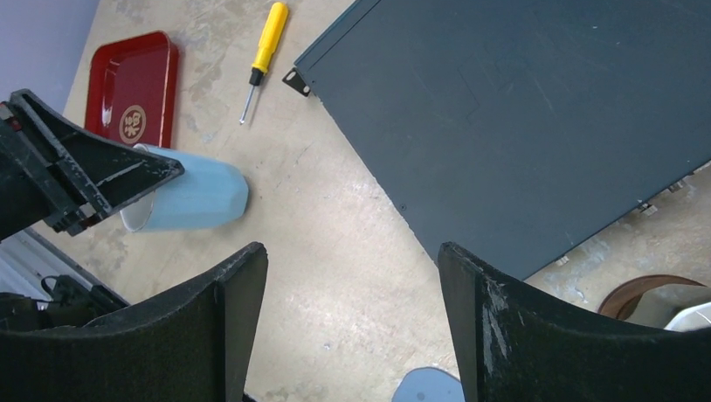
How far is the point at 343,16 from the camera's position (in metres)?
0.366

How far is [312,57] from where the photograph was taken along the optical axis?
1.232 ft

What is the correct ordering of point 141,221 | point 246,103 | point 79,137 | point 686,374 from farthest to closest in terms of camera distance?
point 246,103 → point 141,221 → point 79,137 → point 686,374

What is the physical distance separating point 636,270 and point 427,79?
0.222 meters

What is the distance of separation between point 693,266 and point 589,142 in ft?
0.392

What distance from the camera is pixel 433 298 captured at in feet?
1.130

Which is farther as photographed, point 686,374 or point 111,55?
point 111,55

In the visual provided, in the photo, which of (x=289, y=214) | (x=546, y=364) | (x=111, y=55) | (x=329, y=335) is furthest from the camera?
(x=111, y=55)

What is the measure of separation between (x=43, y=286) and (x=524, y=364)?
666 mm

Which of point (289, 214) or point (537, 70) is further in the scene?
point (289, 214)

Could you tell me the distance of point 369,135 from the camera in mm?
341

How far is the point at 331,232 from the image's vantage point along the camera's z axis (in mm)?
395

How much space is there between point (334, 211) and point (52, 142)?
237mm

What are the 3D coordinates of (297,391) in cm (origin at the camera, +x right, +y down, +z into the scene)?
(-6.1, 20.0, 39.0)

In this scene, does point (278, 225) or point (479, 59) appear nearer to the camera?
point (479, 59)

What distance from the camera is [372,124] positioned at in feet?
1.118

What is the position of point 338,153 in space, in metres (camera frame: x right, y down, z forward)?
(-0.018, -0.050, 0.401)

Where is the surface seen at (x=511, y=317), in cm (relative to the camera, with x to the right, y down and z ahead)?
(3.4, 2.5, 8.1)

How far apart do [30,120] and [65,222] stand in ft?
0.239

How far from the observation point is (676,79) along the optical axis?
9.93 inches

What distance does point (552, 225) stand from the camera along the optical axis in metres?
0.272

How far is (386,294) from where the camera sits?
14.30 inches

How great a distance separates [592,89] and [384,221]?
20.1 cm
